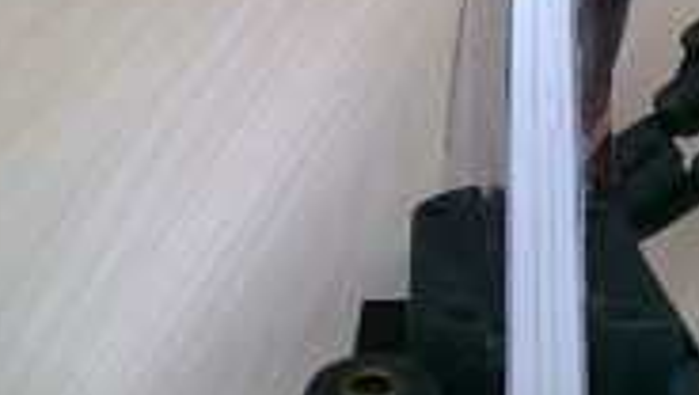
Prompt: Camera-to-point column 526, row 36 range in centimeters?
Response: 8.9 cm

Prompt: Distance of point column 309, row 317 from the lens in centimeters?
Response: 34.1 cm

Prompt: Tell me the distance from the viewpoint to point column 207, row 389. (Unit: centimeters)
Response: 33.2 cm

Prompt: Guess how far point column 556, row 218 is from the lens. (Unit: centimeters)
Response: 8.2 cm

